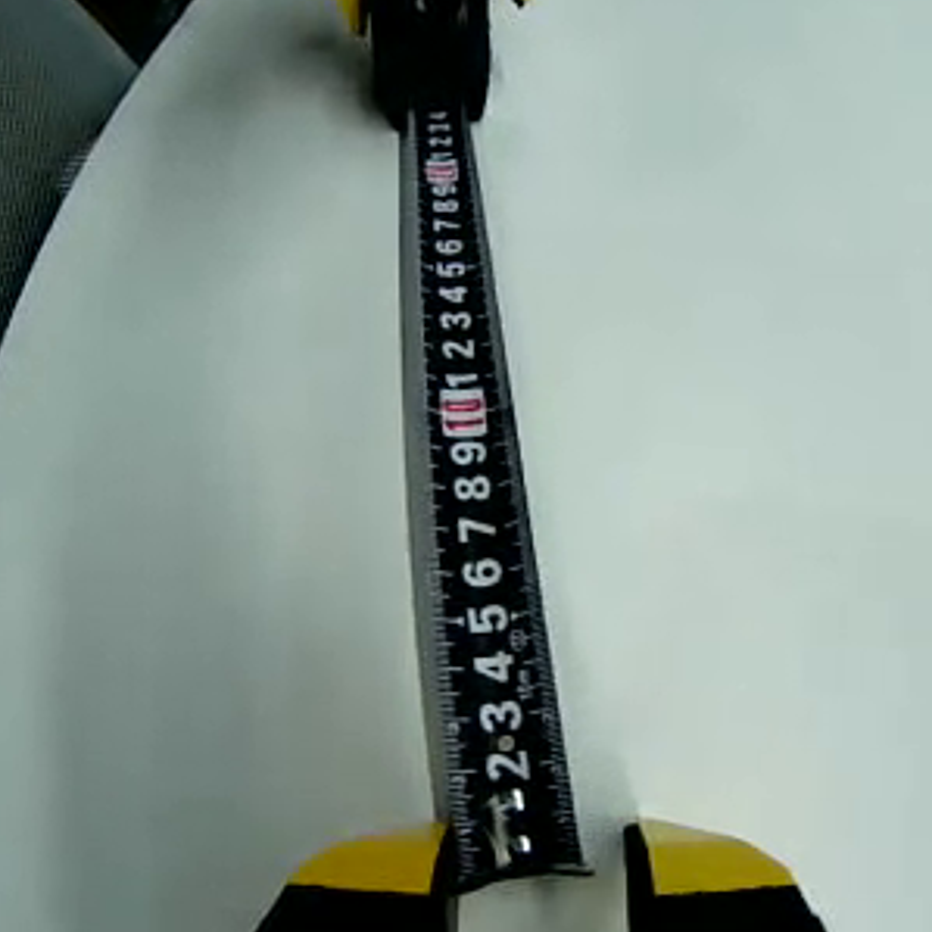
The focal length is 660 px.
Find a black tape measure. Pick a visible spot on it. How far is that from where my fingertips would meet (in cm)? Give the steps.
Where the fingertips would meet: at (542, 821), depth ≈ 12.5 cm
Black tape measure: at (494, 709), depth ≈ 12.8 cm
Forward = object depth - fingertip depth = 12.8 - 12.5 = 0.3 cm
Right of the fingertips ≈ -1.0 cm
Down from the fingertips ≈ -2.4 cm
Total distance = √(forward² + right² + down²) = √(0.3² + (-1.0)² + (-2.4)²) = 2.6 cm
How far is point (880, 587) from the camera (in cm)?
15.2
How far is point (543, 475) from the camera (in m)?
0.16
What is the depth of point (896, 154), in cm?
23.3
